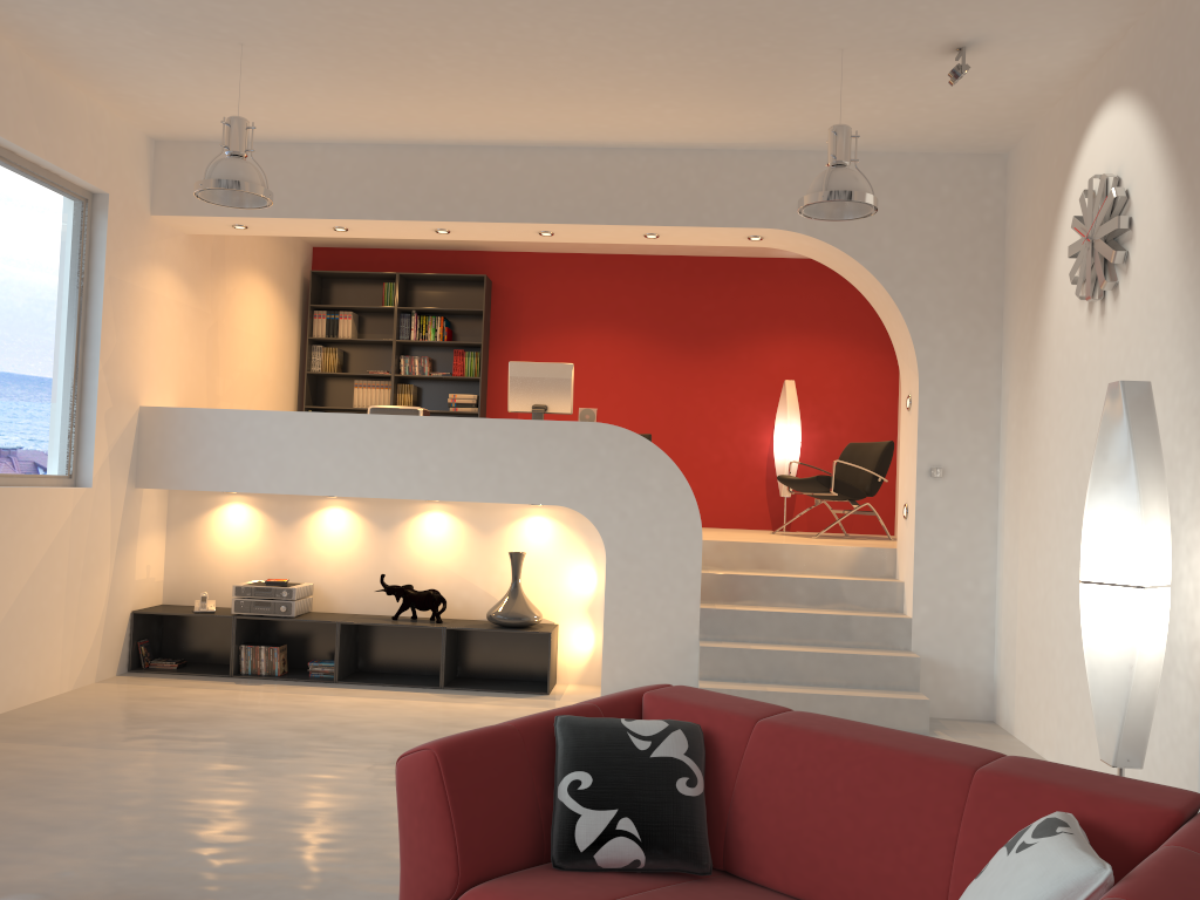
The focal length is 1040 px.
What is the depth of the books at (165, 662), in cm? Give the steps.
Opposite edges: (150, 662), (185, 663)
Physical size ≈ 23.8 cm
Apparent size = √((185 - 150)² + (663 - 662)²) = 35 px
Distance from the camera = focal length × physical size / apparent size = 1040 × 23.8 / 35 = 707.2 cm
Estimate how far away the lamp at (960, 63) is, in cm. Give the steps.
Opposite edges: (965, 47), (951, 85)
Physical size ≈ 19.7 cm
Apparent size = √((965 - 951)² + (85 - 47)²) = 40 px
Distance from the camera = focal length × physical size / apparent size = 1040 × 19.7 / 40 = 512.2 cm
